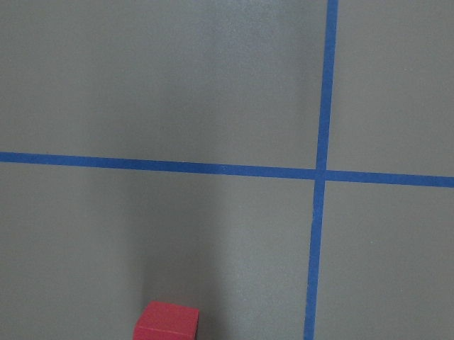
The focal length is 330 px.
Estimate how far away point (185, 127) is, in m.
0.320
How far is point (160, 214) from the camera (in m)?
0.324
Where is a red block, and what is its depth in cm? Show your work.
Position in the image: (163, 321)
Edge pixels: (137, 320), (197, 320)
Size in the image = 197 - 137 = 60 px
Actual size ≈ 5.4 cm
Distance from the camera = focal length * actual size / size in the image = 330 * 5.4 / 60 = 29.7 cm
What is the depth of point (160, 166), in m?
0.322
